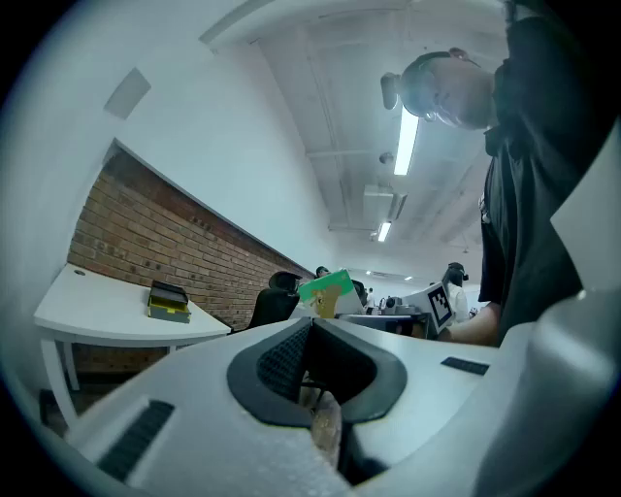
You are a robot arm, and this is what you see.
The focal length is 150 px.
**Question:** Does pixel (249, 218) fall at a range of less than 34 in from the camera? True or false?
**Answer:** False.

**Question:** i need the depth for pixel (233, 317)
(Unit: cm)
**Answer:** Around 138.1 cm.

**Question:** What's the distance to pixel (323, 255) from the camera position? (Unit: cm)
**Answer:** Around 384.5 cm.

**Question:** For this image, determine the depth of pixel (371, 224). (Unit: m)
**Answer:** Around 3.776 m.

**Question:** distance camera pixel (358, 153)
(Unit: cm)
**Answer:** Around 209.6 cm.

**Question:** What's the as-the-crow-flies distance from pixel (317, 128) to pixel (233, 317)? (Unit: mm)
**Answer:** Around 2716 mm.

